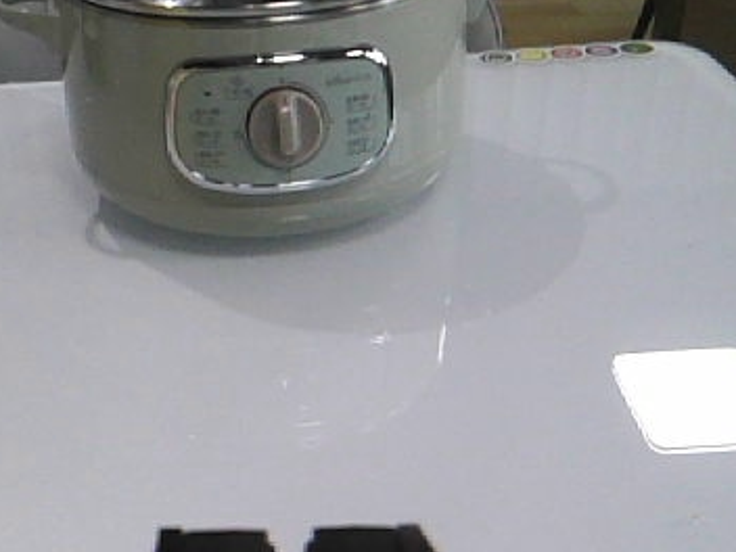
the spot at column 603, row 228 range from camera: 0.624 m
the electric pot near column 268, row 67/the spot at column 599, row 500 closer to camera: the spot at column 599, row 500
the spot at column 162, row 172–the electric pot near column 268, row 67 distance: 0.086 m
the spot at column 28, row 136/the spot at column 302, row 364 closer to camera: the spot at column 302, row 364
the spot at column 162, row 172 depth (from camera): 0.556 m
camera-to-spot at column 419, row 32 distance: 0.562 m
